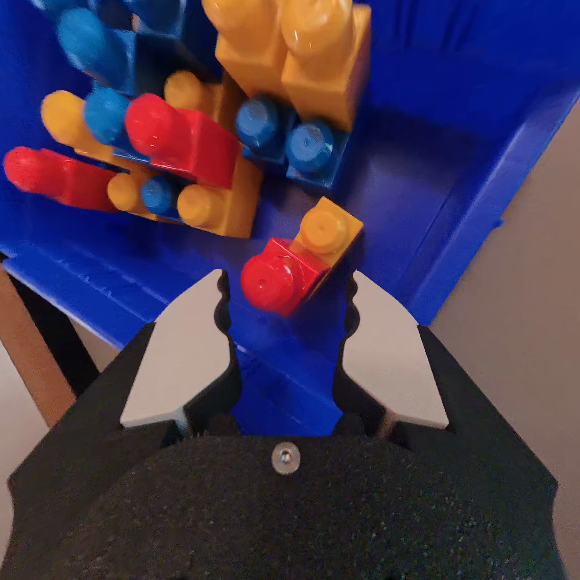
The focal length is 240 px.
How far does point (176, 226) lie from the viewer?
23.7 centimetres

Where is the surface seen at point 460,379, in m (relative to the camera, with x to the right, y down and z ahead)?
(0.049, 0.026, 0.070)

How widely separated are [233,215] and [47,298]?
13.0 cm

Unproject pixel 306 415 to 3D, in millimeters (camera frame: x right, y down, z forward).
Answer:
(10, 74, 144)

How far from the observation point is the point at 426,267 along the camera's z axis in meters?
0.14

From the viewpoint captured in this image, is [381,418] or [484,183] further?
[484,183]

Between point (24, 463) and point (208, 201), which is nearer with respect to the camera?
point (24, 463)

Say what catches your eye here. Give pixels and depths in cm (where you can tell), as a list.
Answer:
- red block [276, 282]: 10.7 cm
- blue bin [471, 188]
- orange block [326, 229]: 13.3 cm

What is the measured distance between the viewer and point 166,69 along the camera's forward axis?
15.9cm

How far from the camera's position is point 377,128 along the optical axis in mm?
170

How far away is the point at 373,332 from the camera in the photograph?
8.6 cm

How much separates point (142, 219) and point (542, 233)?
1.063 feet

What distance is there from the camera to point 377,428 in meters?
0.07

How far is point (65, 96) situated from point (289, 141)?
125 millimetres

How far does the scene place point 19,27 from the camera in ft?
0.47

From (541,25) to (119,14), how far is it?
216 mm

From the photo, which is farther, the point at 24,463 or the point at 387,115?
the point at 387,115

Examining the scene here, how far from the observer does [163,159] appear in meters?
0.13
